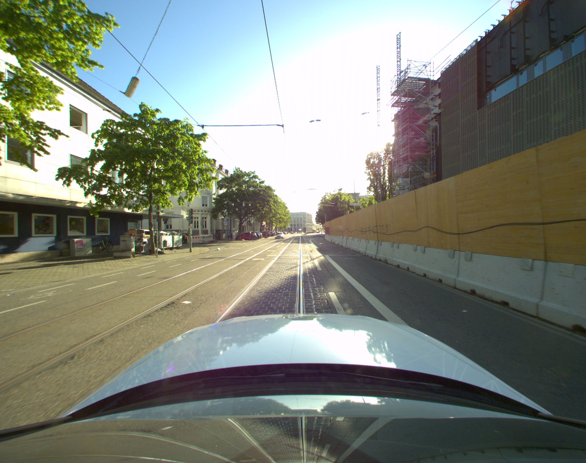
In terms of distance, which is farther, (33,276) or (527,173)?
(33,276)

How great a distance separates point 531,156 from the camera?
397cm

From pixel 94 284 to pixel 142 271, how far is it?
2065 mm

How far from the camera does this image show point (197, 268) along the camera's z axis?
924 cm

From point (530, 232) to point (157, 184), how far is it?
1887 centimetres

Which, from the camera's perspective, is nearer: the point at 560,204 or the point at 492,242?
the point at 560,204

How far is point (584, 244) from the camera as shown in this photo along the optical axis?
3337mm

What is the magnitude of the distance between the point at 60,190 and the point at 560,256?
21.9 metres

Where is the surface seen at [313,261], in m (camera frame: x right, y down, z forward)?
(0.79, 1.53, 10.80)

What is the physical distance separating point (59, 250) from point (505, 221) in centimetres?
2128

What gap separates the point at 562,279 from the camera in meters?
3.58

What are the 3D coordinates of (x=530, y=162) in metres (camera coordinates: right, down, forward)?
(4.27, -1.22, 4.01)

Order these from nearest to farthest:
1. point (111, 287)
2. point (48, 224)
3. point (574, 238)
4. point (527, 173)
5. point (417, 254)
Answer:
point (574, 238)
point (527, 173)
point (111, 287)
point (417, 254)
point (48, 224)

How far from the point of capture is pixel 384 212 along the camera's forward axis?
1073 centimetres

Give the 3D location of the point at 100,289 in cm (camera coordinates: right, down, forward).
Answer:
(-536, 160, 600)

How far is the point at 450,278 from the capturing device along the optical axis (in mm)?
6089

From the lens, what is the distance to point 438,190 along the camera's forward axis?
662 cm

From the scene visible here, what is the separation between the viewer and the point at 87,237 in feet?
50.8

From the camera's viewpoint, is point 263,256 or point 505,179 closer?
point 505,179

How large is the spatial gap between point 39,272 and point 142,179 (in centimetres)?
633

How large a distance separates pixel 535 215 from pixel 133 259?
55.0 ft

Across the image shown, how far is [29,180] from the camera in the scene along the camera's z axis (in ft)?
40.0

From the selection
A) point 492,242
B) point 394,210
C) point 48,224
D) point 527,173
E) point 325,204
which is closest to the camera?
point 527,173
